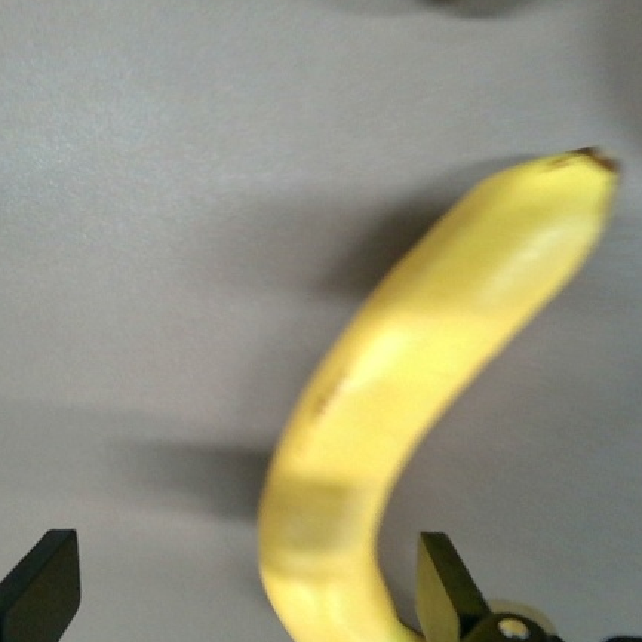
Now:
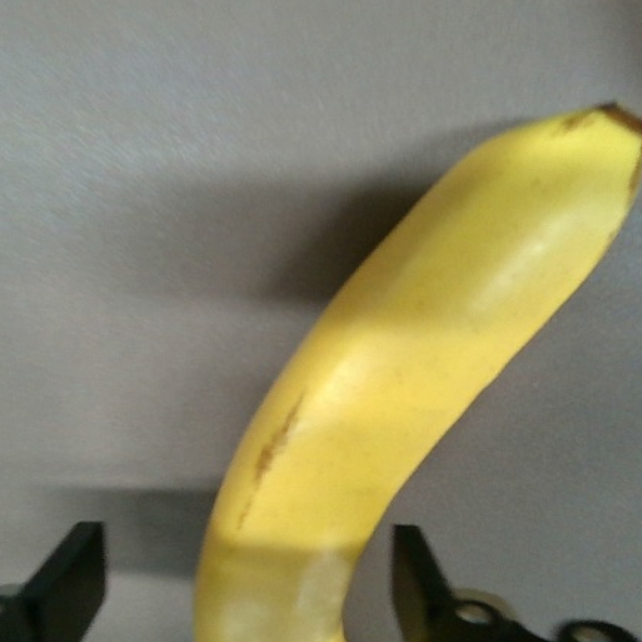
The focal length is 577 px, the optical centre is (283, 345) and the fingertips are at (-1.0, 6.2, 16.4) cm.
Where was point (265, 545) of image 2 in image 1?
[317, 470]
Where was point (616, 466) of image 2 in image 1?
[602, 432]
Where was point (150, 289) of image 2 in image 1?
[233, 280]
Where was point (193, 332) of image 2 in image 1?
[264, 314]
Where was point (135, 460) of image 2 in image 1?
[213, 413]
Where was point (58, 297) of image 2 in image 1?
[162, 284]
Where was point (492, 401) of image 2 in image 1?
[498, 375]
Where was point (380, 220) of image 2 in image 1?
[412, 230]
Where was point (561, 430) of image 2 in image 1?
[556, 402]
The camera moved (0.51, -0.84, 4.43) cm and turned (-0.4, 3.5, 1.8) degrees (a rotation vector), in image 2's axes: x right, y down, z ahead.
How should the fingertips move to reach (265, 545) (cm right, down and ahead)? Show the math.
Match in image 1: (317, 470)
Lens distortion: small
Without the rotation = (317, 470) rotated by (0.4, -3.5, -1.8) degrees = (286, 465)
Disparity in y = 465 − 545 = -80 px
Pixels from centre = 465 − 345 = 120 px
Depth = (focal length × move down − pixels from centre × move ahead) ÷ disparity = (577 × (-0.84) − 120 × 4.43) ÷ (-80) = (-484.68 − 531.6) ÷ (-80) = -1016.28 ÷ (-80) = 12.7 cm
Right of the camera = (x − centre x) × depth ÷ focal length = (265 − 283) × 12.7 ÷ 577 = -0.4 cm
Down from the camera = (y − centre y) × depth ÷ focal length = (545 − 345) × 12.7 ÷ 577 = 4.4 cm
From the fingertips = (right, down, depth) − fingertips = (-0.4, 4.4, 12.7) − (-1.0, 6.2, 16.4) = (0.6, -1.8, -3.7) cm
Would closing now pinch that exact spot? no
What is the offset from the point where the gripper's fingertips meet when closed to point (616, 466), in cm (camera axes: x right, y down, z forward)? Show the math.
Match in image 1: (602, 432)
Lens distortion: small
Without the rotation = (602, 432) rotated by (0.4, -3.5, -1.8) degrees = (560, 416)
Disparity in x = 560 − 616 = -56 px
Pixels from centre = 560 − 283 = 277 px
Depth = (focal length × move right − pixels from centre × move ahead) ÷ disparity = (577 × 0.51 − 277 × 4.43) ÷ (-56) = (294.27 − 1227.11) ÷ (-56) = -932.84 ÷ (-56) = 16.7 cm
Right of the camera = (x − centre x) × depth ÷ focal length = (616 − 283) × 16.7 ÷ 577 = 9.6 cm
Down from the camera = (y − centre y) × depth ÷ focal length = (466 − 345) × 16.7 ÷ 577 = 3.5 cm
From the fingertips = (right, down, depth) − fingertips = (9.6, 3.5, 16.7) − (-1.0, 6.2, 16.4) = (10.6, -2.7, 0.3) cm
Would closing now pinch that exact spot? no
